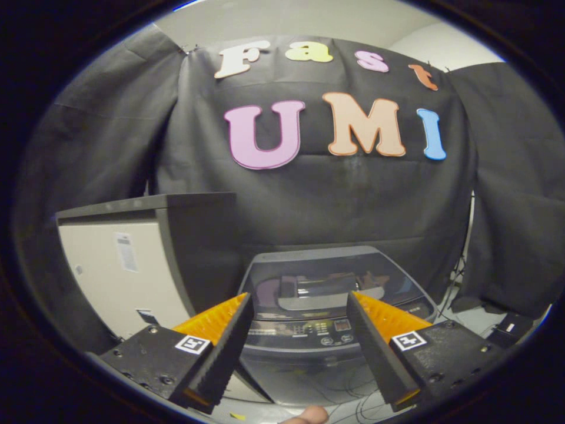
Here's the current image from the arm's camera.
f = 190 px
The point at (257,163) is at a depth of 62.1 centimeters.
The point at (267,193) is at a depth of 63.5 centimeters.
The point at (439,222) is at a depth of 61.5 centimeters.
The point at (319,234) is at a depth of 64.6 centimeters.
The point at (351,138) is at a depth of 59.2 centimeters.
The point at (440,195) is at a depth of 59.3 centimeters.
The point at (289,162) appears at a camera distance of 62.1 centimeters.
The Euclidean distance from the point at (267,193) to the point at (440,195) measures 69.1 centimeters.
